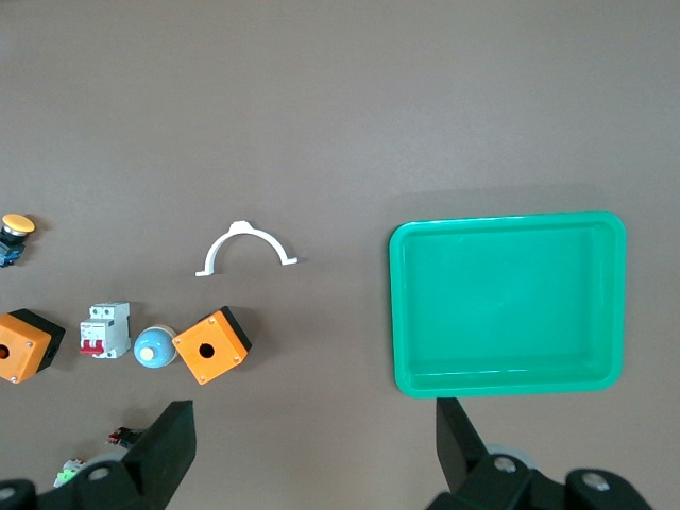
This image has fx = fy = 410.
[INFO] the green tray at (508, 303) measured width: 335 millimeters
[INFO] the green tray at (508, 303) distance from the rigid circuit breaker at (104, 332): 587 millimeters
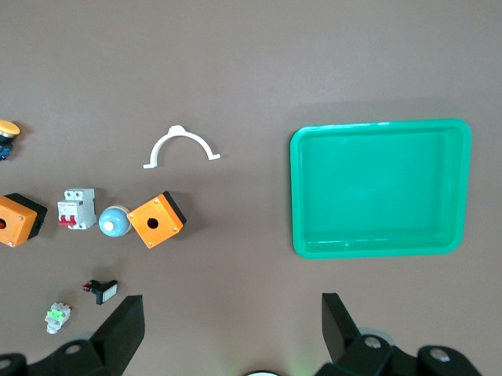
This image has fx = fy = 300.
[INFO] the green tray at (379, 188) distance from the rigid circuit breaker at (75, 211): 588 millimeters
